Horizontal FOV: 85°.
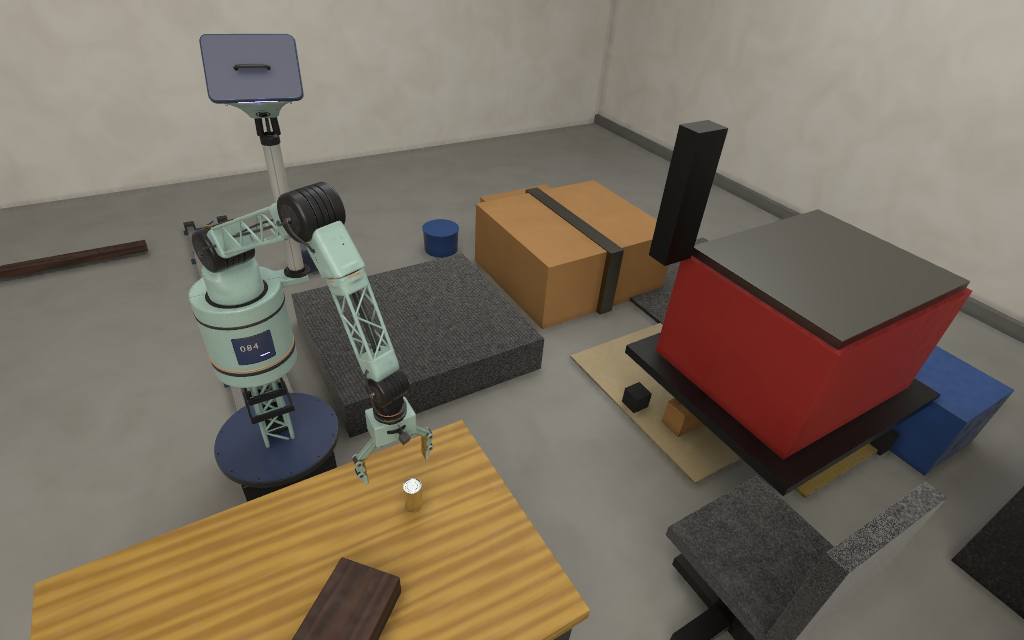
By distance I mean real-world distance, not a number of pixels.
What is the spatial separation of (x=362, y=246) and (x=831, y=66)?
379.0 centimetres

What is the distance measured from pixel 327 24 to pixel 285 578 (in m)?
4.583

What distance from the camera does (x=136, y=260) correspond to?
3821 mm

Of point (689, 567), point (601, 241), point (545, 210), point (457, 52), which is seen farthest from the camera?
point (457, 52)

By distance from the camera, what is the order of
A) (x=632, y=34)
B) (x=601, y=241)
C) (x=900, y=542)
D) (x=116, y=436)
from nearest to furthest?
(x=900, y=542) < (x=116, y=436) < (x=601, y=241) < (x=632, y=34)

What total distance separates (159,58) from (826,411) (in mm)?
5008

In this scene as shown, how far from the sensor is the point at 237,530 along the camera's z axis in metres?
1.690

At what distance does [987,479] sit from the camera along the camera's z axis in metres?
2.730

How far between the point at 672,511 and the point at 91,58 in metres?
4.913

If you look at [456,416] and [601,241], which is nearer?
[456,416]

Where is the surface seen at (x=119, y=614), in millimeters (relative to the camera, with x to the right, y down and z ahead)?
(-1036, 777, 1482)

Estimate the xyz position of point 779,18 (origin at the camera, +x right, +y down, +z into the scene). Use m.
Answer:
(2.147, -2.420, 4.505)

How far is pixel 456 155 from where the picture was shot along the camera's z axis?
566.2 cm

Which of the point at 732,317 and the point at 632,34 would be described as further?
the point at 632,34

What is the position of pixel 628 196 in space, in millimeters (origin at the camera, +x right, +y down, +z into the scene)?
(1061, -1125, 5113)

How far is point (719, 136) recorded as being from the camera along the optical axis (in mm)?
2040

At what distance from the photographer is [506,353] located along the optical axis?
295.5cm

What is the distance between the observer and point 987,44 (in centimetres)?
343.9

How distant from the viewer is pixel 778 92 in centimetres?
468.0

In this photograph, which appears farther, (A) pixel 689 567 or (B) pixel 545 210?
(B) pixel 545 210

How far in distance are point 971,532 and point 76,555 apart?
12.246 ft

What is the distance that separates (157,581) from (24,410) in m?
1.836

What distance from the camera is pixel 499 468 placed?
8.579 ft
